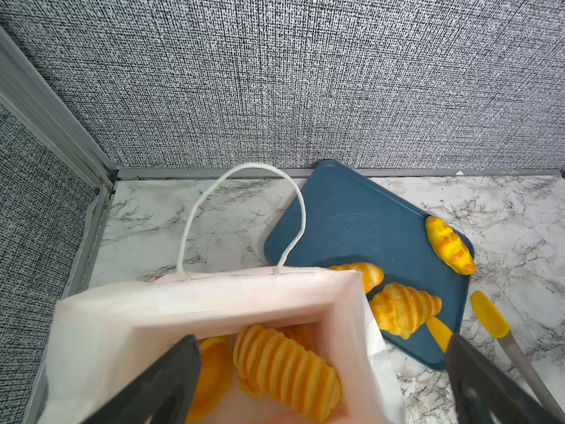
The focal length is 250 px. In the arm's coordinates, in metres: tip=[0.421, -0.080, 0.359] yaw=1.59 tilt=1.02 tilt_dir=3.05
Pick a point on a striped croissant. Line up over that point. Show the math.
Striped croissant: at (403, 306)
Going straight down, the gripper lands at: (280, 357)
Error right in the image ≈ 0.184 m
Error up in the image ≈ 0.063 m
Image right, in the arm's axes = (cos(yaw), sin(yaw)) = (cos(1.59), sin(1.59)) = (-0.019, 1.000)
Image up, in the arm's axes = (-sin(yaw), cos(yaw)) = (-1.000, -0.019)
Move = error right · image right + error up · image up = 0.184 · (-0.019, 1.000) + 0.063 · (-1.000, -0.019) = (-0.066, 0.183) m
New position = tip + move = (0.421, -0.080) + (-0.066, 0.183) = (0.355, 0.103) m
Length of the move = √((-0.066)² + 0.183²) = 0.195 m
Lined up to begin with (within 0.02 m)? 0.195 ≥ 0.02, so no
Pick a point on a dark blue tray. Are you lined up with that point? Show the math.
Dark blue tray: at (365, 225)
Going straight down, the gripper lands at: (280, 357)
Error right in the image ≈ 0.163 m
Error up in the image ≈ 0.219 m
Image right, in the arm's axes = (cos(yaw), sin(yaw)) = (cos(1.59), sin(1.59)) = (-0.019, 1.000)
Image up, in the arm's axes = (-sin(yaw), cos(yaw)) = (-1.000, -0.019)
Move = error right · image right + error up · image up = 0.163 · (-0.019, 1.000) + 0.219 · (-1.000, -0.019) = (-0.222, 0.159) m
New position = tip + move = (0.421, -0.080) + (-0.222, 0.159) = (0.199, 0.079) m
Length of the move = √((-0.222)² + 0.159²) = 0.273 m
Lined up (within 0.02 m)? 0.273 ≥ 0.02, so no
